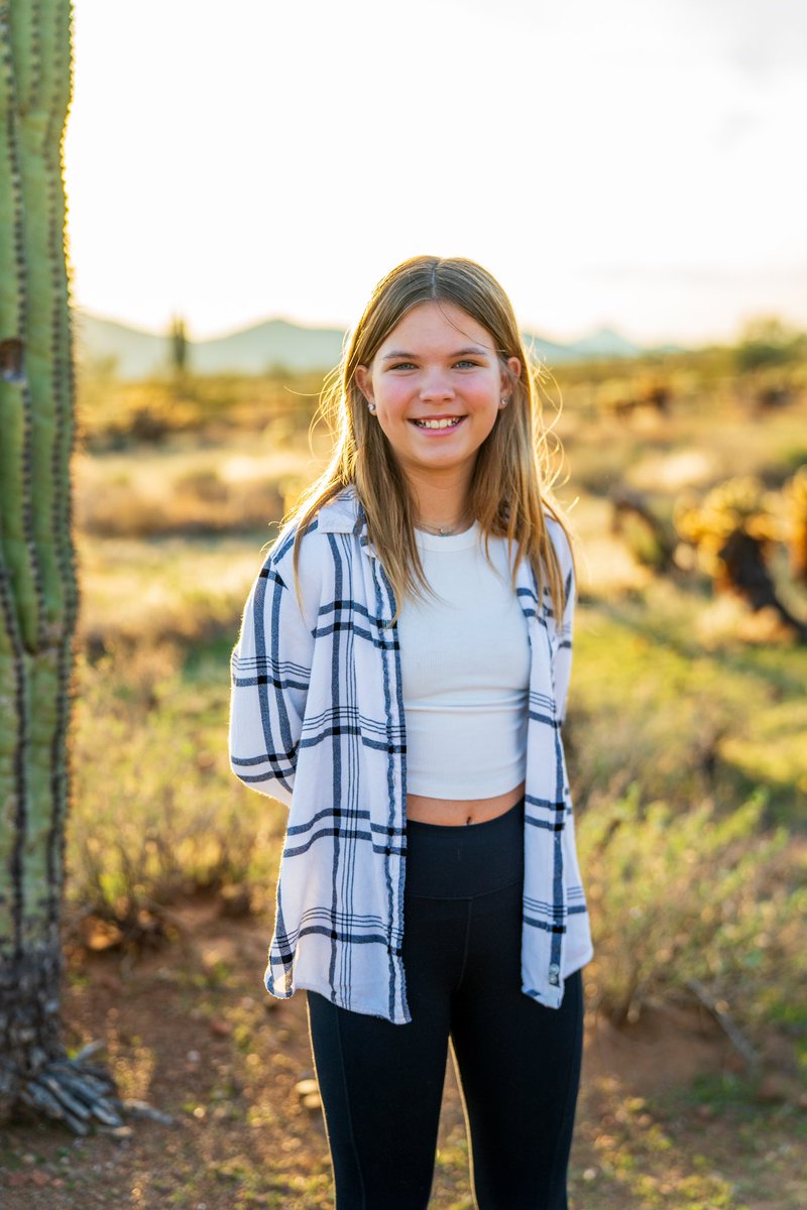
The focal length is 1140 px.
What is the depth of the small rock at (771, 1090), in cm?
352.0
